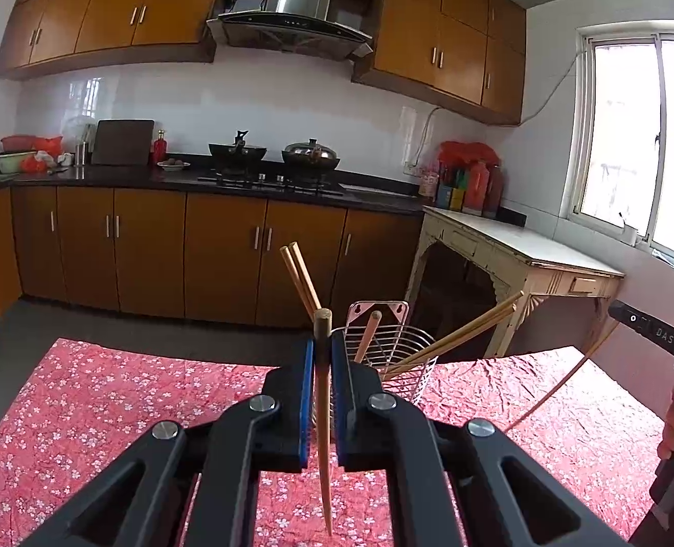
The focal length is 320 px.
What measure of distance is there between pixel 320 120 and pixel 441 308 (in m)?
1.318

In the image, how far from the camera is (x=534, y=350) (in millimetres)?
1564

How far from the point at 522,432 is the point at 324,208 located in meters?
1.240

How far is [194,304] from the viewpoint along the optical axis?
4.864ft

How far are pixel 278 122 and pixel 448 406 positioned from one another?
1.792m

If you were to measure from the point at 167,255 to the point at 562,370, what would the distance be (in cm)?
158.4

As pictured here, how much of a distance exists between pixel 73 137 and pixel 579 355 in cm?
269.5

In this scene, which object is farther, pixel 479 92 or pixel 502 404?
pixel 479 92

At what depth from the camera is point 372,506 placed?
279 mm

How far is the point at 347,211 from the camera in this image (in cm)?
148.1

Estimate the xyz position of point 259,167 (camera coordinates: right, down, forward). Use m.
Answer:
(-0.428, -0.591, 1.651)

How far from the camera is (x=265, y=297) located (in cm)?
155.8

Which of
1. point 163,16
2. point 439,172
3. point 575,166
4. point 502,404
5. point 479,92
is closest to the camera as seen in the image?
point 502,404

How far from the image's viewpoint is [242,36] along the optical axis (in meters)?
1.302

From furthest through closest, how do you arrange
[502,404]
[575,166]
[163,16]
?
1. [575,166]
2. [163,16]
3. [502,404]

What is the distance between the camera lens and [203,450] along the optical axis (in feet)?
0.218

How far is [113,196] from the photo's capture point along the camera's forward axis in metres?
1.169

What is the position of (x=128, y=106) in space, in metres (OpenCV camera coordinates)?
(-1.302, -1.038, 1.453)

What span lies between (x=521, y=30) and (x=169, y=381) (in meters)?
2.646

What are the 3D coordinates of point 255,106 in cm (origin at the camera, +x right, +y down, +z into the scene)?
(-48.5, -100.6, 166.8)

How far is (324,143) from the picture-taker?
185.9 centimetres

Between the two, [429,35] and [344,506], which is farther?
[429,35]

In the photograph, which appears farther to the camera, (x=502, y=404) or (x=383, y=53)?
(x=383, y=53)
